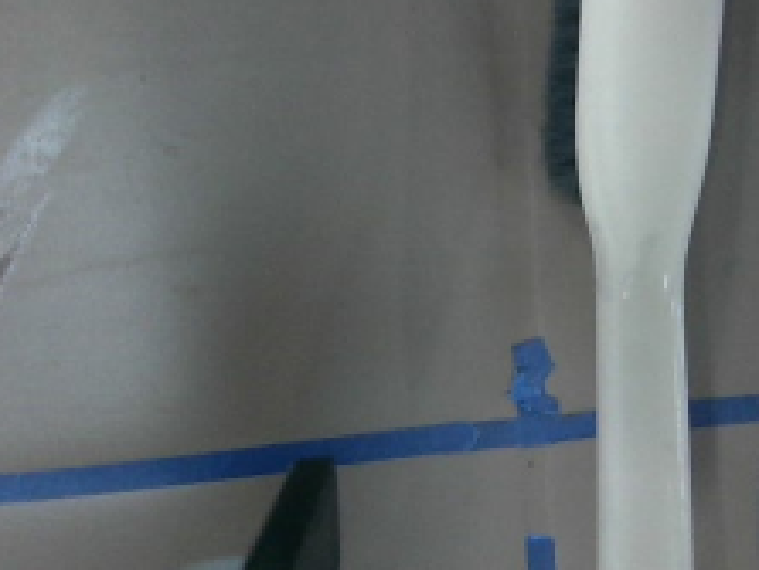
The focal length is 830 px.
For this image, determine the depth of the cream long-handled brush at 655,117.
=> 21.5 cm.
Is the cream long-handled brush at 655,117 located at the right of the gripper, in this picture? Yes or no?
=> Yes.
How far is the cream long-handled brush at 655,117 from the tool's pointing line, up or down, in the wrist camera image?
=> Up 7.0 cm.
